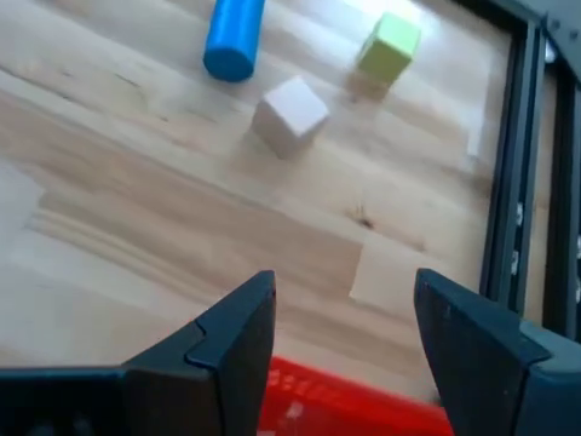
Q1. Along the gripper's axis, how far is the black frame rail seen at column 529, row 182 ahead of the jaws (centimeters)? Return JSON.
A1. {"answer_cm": 17.9}

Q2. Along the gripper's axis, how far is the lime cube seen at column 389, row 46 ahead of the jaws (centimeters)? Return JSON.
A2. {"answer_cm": 18.9}

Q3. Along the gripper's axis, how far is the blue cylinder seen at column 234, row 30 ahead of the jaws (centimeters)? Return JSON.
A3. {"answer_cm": 15.2}

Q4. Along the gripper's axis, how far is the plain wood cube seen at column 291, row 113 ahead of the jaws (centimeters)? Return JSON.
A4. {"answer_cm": 13.0}

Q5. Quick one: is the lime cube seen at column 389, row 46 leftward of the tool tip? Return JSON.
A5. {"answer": false}

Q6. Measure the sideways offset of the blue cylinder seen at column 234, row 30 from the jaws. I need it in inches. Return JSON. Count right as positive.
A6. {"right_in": -2.2}

